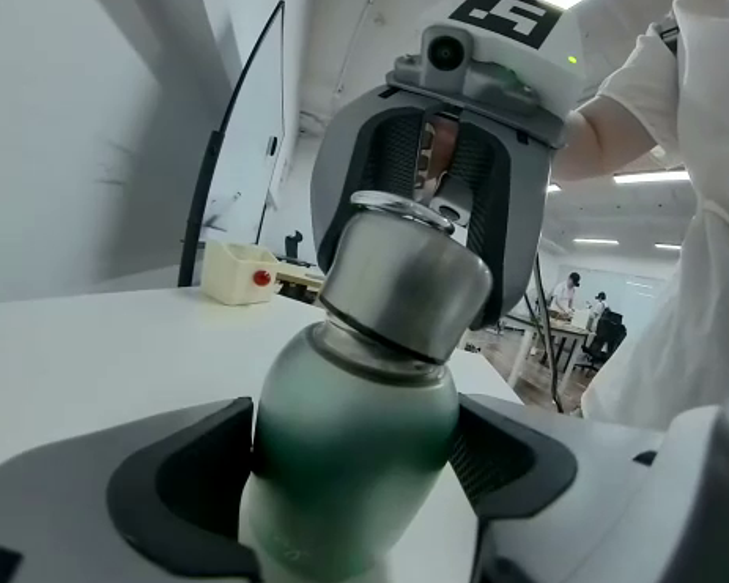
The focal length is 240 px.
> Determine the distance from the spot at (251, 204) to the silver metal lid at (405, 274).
Roughly 52.3in.
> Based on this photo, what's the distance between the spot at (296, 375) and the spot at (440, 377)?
Close to 2.0in.
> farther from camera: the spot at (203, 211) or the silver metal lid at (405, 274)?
The spot at (203, 211), I'd say.
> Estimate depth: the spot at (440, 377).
Roughly 3.3in.
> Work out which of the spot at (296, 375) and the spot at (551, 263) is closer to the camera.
The nearer one is the spot at (296, 375).
